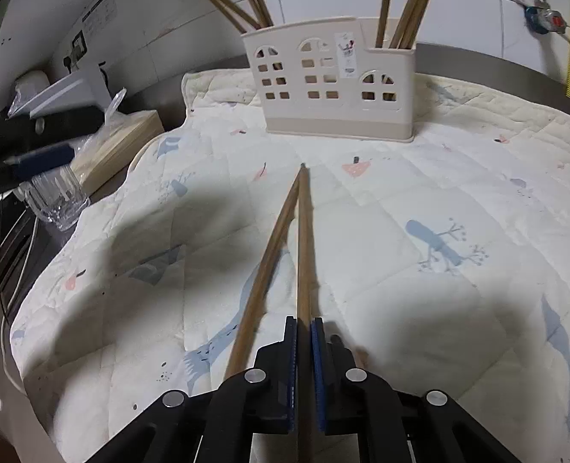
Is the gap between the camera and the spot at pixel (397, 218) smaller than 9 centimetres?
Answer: nope
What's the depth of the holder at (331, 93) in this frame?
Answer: about 25.9 centimetres
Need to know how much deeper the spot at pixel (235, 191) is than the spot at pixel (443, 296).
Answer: about 12.0 centimetres
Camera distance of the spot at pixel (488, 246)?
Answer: about 13.9 centimetres
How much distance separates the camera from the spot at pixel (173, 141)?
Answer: about 38.1 centimetres
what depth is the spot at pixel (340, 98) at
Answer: about 25.7 centimetres
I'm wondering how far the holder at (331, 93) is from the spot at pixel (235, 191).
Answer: about 15.1 centimetres
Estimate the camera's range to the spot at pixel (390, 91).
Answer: about 23.0 centimetres
